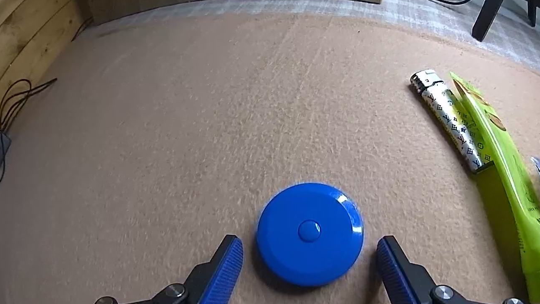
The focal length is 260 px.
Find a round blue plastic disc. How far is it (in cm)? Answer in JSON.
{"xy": [310, 229], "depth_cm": 10.7}
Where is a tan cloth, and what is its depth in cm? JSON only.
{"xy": [165, 132], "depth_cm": 16.6}
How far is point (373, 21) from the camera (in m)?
0.211
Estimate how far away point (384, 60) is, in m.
0.183
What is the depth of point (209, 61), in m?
0.199
